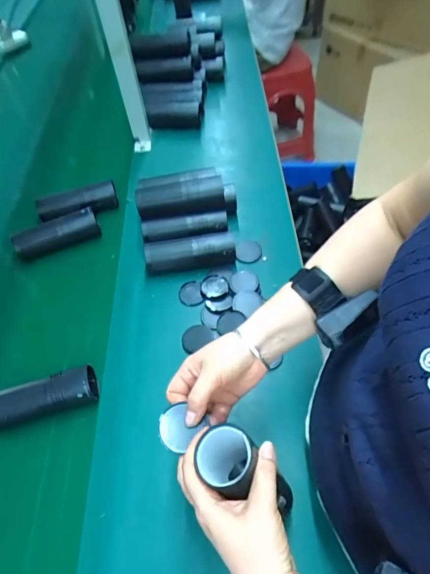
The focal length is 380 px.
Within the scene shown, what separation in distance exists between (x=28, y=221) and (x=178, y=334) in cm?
132.4

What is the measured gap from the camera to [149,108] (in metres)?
0.974

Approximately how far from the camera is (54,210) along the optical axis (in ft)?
2.570

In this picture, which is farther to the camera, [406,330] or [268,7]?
[268,7]

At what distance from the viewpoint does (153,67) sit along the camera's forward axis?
1045mm

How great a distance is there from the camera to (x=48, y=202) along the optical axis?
775 mm

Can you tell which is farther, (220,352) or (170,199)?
(170,199)

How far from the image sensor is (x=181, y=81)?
1057mm

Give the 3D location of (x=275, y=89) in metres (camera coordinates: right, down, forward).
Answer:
(0.282, -0.916, 1.764)

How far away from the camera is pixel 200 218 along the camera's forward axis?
72.0 centimetres

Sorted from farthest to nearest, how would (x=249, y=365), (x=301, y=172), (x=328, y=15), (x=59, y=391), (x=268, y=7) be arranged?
(x=328, y=15), (x=268, y=7), (x=301, y=172), (x=59, y=391), (x=249, y=365)

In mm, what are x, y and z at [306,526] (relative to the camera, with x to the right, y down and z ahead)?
(117, 305, 485)

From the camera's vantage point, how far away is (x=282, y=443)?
23.53 inches

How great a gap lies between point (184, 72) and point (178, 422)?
40.66 inches

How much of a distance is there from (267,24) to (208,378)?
1.869 metres

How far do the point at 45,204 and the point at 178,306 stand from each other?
36.6cm

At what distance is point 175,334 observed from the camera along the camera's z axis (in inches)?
26.01

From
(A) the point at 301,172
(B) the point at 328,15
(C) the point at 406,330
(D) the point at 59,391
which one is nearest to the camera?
(C) the point at 406,330

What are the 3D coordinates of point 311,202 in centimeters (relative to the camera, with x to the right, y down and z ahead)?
(34.0, -30.0, 134.3)

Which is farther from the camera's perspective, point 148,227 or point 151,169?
point 151,169

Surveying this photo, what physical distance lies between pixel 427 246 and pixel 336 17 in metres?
2.569

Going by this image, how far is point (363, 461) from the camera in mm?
286

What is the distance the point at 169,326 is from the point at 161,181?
28.8 cm
